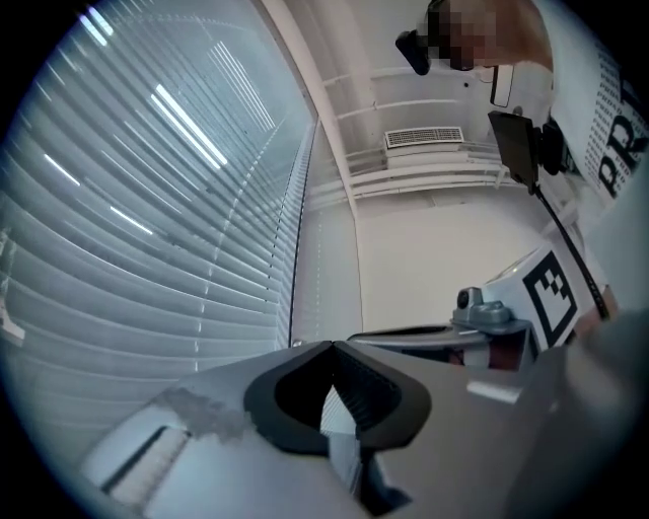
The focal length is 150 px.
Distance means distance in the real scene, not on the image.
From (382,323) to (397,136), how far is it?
181.3 cm

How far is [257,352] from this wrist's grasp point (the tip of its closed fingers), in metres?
0.159

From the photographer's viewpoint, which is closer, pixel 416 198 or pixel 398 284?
pixel 398 284

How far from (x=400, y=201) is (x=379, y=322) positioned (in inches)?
60.60

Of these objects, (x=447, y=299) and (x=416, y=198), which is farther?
(x=416, y=198)

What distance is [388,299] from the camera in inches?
56.23

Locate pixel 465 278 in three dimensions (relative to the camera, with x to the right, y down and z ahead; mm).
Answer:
(1485, 196, 1310)

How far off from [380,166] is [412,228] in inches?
32.70

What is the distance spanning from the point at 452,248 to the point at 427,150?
3.703ft

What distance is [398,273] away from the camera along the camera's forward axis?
1.502 m

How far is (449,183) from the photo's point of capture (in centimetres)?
147.3

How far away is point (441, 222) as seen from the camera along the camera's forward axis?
1.610 meters

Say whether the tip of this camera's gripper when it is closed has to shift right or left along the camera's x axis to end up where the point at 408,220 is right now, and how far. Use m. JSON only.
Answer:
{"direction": "right", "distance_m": 0.975}

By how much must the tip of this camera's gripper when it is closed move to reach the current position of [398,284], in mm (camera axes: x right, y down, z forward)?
(706, 193, 1353)

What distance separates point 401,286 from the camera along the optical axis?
4.750ft

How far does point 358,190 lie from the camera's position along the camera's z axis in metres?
1.510

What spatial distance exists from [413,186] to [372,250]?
87.8 cm

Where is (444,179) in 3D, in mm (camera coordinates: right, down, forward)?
(1372, -943, 1417)

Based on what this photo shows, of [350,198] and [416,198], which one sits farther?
[416,198]

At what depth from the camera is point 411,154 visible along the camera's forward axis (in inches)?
51.91

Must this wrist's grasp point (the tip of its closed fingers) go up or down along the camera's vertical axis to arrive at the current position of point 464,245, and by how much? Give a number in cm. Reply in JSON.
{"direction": "up", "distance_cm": 22.1}

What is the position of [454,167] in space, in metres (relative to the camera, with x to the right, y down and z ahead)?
(1.453, -1.058, 1.290)

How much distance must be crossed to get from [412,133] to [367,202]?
0.978 metres

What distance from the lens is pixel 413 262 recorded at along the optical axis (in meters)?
1.509

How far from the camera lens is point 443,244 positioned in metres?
1.503
